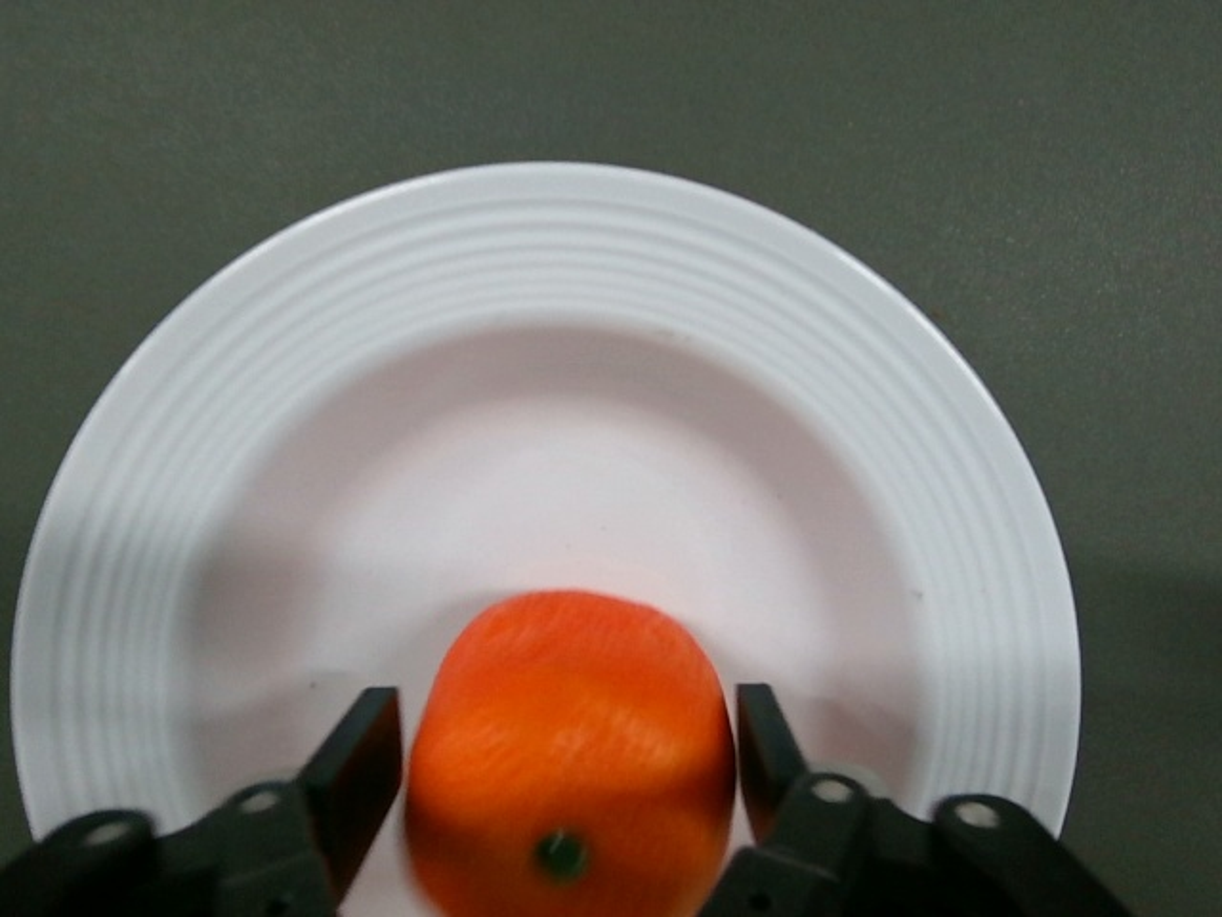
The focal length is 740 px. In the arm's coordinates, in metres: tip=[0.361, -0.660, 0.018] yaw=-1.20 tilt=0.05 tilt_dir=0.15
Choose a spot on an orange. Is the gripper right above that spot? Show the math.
Orange: at (568, 751)
Going straight down, the gripper lands at: (570, 746)
Offset right in the picture ≈ 0.002 m
Offset up in the picture ≈ 0.016 m
Picture right, in the arm's axes = (cos(yaw), sin(yaw)) = (cos(-1.20), sin(-1.20)) = (0.362, -0.932)
Picture up, in the arm's axes = (-sin(yaw), cos(yaw)) = (0.932, 0.362)
Move = offset right · picture right + offset up · picture up = 0.002 · (0.362, -0.932) + 0.016 · (0.932, 0.362) = (0.016, 0.004) m
New position = tip + move = (0.361, -0.660) + (0.016, 0.004) = (0.377, -0.656) m
Distance to move = √(0.016² + 0.004²) = 0.016 m
Lined up (within 0.02 m)? 0.016 < 0.02, so yes
